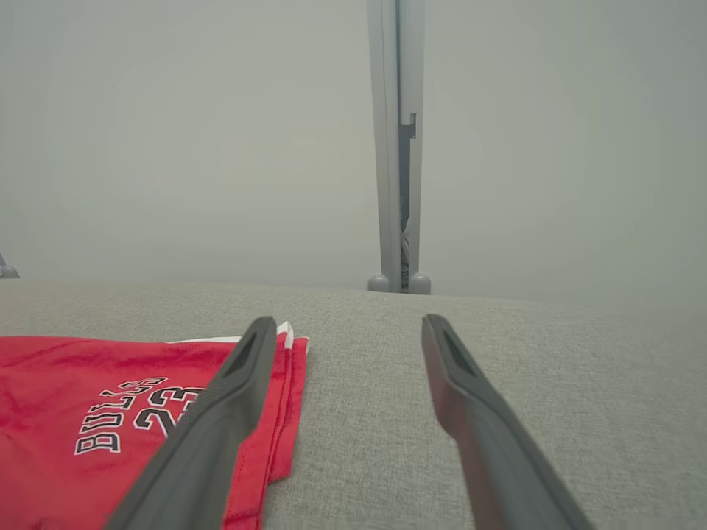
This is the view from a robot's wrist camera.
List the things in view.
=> Sports garment, grey fabric surface, pale panels, upright posts, two gripper fingers
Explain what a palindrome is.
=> A palindrome is a word or phrase that reads the same forwards and backwards, such as "level".
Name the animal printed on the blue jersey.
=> The jersey is red rather than blue, and the part in view shows lettering and a number, with no animal visible.
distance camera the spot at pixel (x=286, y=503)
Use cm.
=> 16.2 centimetres
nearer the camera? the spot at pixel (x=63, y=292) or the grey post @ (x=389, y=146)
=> the spot at pixel (x=63, y=292)
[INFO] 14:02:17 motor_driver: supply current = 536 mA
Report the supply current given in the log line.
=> 536 mA
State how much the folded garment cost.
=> The photo doesn't show what the garment cost, so I can't tell.
